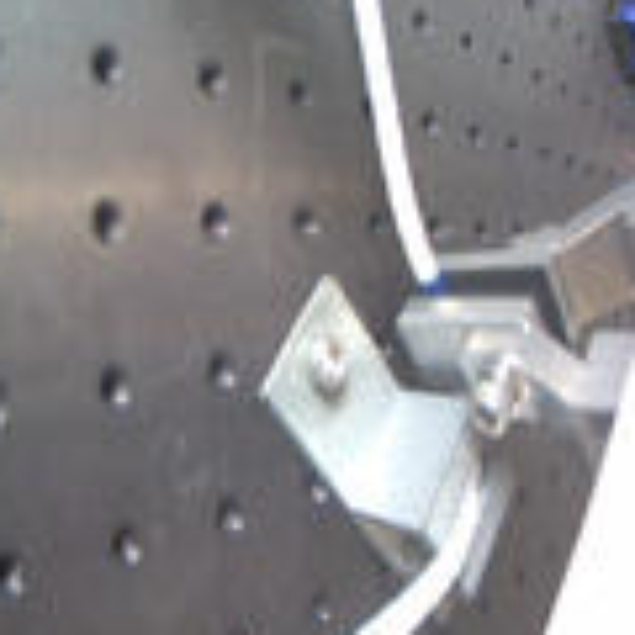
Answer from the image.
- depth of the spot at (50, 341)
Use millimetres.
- 97 mm
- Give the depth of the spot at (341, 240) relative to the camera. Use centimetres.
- 14.2 cm
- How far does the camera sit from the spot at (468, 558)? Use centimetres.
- 13.1 cm
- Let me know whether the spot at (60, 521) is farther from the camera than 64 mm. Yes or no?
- Yes
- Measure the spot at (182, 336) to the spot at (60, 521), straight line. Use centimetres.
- 3.8 cm
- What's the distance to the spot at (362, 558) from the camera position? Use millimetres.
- 146 mm
